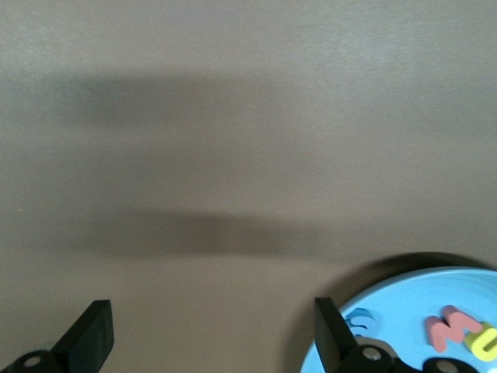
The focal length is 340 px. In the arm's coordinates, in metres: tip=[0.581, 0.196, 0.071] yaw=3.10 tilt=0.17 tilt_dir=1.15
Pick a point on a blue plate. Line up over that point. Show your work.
Blue plate: at (397, 306)
Going straight down, the gripper lands at: (226, 235)
Offset right in the picture ≈ 0.119 m
Offset up in the picture ≈ -0.050 m
Picture right, in the arm's axes = (cos(yaw), sin(yaw)) = (cos(3.10), sin(3.10)) = (-0.999, 0.042)
Picture up, in the arm's axes = (-sin(yaw), cos(yaw)) = (-0.042, -0.999)
Move = offset right × picture right + offset up × picture up = 0.119 × (-0.999, 0.042) + (-0.050) × (-0.042, -0.999) = (-0.117, 0.055) m
New position = tip + move = (0.581, 0.196) + (-0.117, 0.055) = (0.464, 0.251) m
Distance to move = √((-0.117)² + 0.055²) = 0.129 m
Lined up to begin with (within 0.02 m)? 0.129 ≥ 0.02, so no
